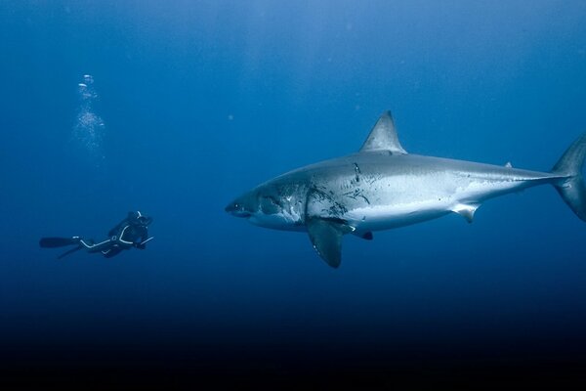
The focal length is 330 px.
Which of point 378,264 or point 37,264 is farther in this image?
point 37,264

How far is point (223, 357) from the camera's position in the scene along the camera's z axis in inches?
237

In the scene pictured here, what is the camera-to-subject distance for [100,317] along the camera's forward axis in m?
11.3

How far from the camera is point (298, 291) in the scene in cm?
1723

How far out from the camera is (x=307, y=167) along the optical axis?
554 centimetres

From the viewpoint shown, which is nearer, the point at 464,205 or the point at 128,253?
the point at 464,205

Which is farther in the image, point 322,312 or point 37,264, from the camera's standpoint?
point 37,264

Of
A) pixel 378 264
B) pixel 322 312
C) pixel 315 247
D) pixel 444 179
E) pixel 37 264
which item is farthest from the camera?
pixel 37 264

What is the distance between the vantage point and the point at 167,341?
7242mm

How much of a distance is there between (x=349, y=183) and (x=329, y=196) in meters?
0.36

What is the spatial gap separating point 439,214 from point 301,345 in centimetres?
393

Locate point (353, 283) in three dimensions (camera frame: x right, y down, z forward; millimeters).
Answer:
(3630, 5342, 19797)

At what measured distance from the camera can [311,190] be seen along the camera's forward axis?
496cm

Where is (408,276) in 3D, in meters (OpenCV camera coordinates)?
(8.13, 5.66, 23.00)

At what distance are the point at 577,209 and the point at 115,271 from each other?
35891 millimetres

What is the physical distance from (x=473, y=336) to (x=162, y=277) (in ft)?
81.2

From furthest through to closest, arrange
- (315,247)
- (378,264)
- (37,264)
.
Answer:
(37,264) → (378,264) → (315,247)

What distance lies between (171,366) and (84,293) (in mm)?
17313

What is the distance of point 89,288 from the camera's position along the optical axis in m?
21.5

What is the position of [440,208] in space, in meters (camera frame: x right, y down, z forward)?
(2.26, 0.20, 5.01)

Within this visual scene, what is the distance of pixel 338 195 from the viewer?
484 centimetres

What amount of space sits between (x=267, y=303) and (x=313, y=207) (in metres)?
9.86

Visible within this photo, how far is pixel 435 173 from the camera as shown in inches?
195
